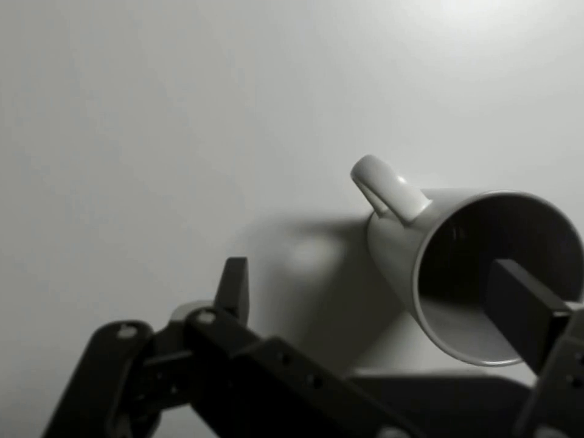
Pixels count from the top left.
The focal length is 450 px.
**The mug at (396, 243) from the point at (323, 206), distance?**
The distance is about 9.3 cm.

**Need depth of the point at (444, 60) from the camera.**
Maybe 30.6 cm.

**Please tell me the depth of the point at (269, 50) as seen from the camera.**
That's 29.7 cm.

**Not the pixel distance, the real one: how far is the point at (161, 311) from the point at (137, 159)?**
About 10.9 cm.

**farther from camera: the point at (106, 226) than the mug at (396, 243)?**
yes

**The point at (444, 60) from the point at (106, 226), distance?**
It's about 25.8 cm.

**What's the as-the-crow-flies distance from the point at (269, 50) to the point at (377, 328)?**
Around 21.2 cm.

